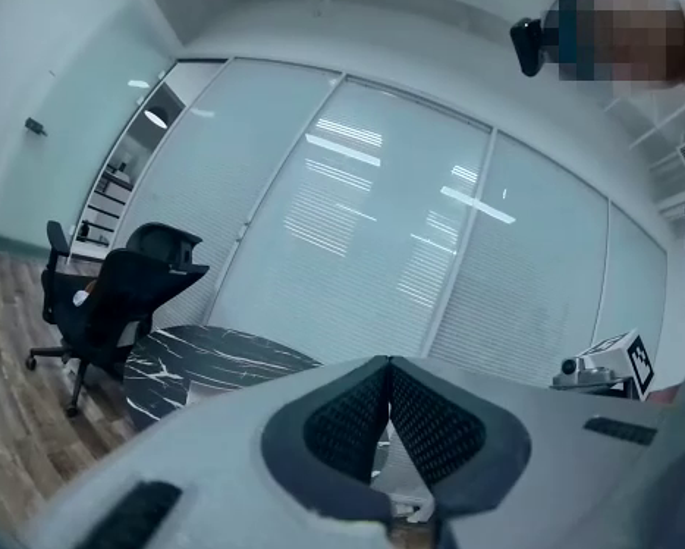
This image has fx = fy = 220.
* **estimated 3D distance, the surface at x=345, y=125 to the surface at x=354, y=282:** 95.3 centimetres
* **distance camera to the surface at x=345, y=125:** 118.4 centimetres
* **the surface at x=354, y=282 range from camera:** 107.8 centimetres
* **depth of the surface at x=436, y=306:** 101.6 centimetres
* **lens-to-surface at x=437, y=107 distance:** 112.8 centimetres
* **the surface at x=317, y=190 observed depth:** 115.5 centimetres
* **the surface at x=323, y=301 depth (from camera):** 108.9 centimetres
